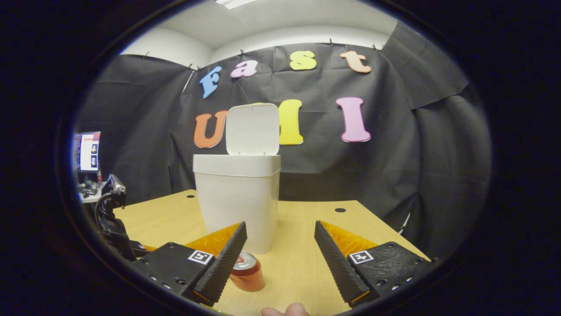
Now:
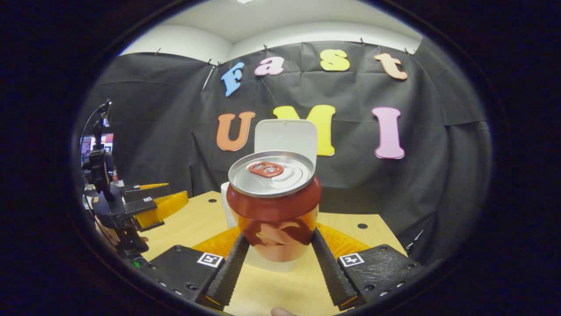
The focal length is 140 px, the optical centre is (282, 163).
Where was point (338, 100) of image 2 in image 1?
[305, 95]
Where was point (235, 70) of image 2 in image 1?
[212, 74]
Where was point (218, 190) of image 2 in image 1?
[194, 186]
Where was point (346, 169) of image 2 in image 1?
[315, 155]
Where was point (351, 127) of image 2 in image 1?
[317, 117]
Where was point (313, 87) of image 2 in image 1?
[282, 85]
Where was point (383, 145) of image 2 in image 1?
[349, 130]
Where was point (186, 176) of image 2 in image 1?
[166, 176]
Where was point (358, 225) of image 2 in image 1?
[336, 210]
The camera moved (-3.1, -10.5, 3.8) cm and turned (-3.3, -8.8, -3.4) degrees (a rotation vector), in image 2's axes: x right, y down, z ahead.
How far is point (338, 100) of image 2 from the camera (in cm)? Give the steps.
In image 1: (305, 95)
Lens distortion: too large to triangulate
Depth by eye: about 63.6 cm
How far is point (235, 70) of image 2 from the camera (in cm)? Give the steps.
In image 1: (212, 74)
Lens distortion: too large to triangulate
Depth by eye: about 88.1 cm
